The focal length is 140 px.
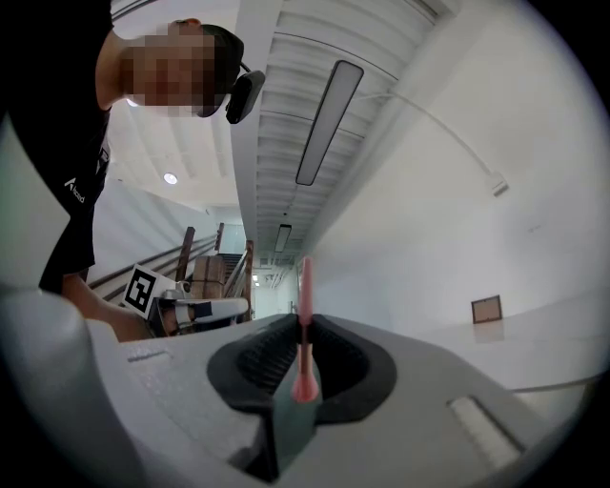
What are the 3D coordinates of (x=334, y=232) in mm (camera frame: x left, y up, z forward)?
(-427, 169, 2129)

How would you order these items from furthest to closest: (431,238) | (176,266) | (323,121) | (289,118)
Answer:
(176,266) → (289,118) → (323,121) → (431,238)

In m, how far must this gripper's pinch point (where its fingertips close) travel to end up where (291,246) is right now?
3.809

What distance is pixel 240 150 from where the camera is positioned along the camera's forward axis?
1388mm

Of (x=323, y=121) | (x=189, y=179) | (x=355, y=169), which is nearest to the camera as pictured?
(x=323, y=121)

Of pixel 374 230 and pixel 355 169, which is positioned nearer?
pixel 374 230

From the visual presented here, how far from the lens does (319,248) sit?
2656 mm

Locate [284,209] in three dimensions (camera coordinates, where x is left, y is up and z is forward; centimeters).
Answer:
(38.5, 62.5, 257.8)

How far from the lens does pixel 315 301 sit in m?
2.707

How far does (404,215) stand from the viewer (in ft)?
3.198

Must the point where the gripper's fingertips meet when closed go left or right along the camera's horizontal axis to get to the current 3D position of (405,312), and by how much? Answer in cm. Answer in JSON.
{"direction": "right", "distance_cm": 75.3}

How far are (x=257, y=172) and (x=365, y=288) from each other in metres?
1.941

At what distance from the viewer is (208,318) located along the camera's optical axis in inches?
6.44

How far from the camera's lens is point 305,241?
362.4 centimetres

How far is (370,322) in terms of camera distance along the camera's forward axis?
4.077 ft

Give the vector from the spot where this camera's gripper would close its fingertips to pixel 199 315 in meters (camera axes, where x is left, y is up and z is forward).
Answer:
(0.138, -0.045, 0.053)

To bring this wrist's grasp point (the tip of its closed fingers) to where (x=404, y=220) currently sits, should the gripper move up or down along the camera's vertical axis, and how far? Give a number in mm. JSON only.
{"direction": "up", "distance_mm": 228}

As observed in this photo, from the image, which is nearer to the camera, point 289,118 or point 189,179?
point 289,118

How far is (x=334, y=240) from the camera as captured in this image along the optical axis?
2115mm

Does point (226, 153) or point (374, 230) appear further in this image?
point (226, 153)

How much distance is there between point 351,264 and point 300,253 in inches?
94.66

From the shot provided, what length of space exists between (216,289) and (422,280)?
4.311ft

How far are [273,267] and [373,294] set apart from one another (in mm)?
3579

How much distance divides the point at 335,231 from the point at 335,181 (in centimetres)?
76.2

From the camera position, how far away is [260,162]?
166.0 centimetres

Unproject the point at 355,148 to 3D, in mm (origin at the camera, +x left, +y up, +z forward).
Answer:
(-620, 1195, 1566)

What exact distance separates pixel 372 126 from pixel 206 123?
8.571ft
